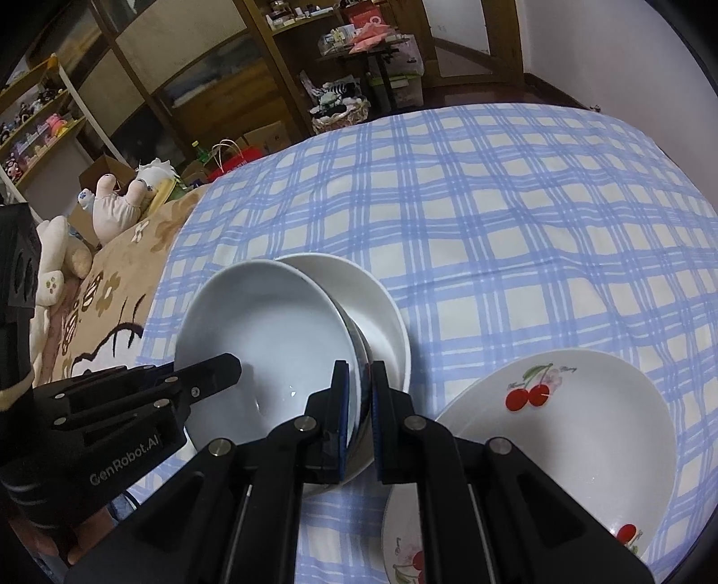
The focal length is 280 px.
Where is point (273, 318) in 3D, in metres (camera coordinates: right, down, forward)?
(-0.048, 0.011, 0.151)

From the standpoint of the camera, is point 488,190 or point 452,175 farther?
point 452,175

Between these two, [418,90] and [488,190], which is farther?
[418,90]

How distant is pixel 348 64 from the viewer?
108.3cm

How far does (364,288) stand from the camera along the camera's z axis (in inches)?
6.39

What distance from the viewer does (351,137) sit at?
356 mm

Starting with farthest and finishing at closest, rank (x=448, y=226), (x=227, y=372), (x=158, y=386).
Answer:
(x=448, y=226) > (x=227, y=372) > (x=158, y=386)

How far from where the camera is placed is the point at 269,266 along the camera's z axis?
12.3 cm

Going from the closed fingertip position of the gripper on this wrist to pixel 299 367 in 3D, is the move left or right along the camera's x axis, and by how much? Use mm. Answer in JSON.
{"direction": "left", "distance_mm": 35}

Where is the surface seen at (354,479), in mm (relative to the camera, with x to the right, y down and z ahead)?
(-2, 119, 153)

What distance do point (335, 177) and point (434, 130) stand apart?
0.152 metres

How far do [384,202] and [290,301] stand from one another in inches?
6.50

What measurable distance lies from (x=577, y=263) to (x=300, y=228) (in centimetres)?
26.8

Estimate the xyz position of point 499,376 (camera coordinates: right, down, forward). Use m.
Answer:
(0.076, 0.042, 0.131)

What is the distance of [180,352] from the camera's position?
0.131 m

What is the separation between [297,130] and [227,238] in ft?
3.838

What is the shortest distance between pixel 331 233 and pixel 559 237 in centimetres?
21.0

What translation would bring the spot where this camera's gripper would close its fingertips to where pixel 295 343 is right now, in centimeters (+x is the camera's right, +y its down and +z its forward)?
(-3.7, -1.1, 2.4)

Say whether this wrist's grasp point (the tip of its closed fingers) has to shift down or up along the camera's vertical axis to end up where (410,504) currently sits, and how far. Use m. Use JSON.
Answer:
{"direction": "down", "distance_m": 0.074}

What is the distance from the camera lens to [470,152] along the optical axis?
27.1cm

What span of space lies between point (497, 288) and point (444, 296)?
1.57 inches

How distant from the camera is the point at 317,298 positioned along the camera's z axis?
0.418 ft

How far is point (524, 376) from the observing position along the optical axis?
0.129 meters

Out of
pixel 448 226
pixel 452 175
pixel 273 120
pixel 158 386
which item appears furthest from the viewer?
pixel 273 120

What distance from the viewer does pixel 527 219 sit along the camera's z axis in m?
0.200

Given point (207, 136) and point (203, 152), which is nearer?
point (203, 152)

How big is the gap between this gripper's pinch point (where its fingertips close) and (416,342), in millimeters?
72
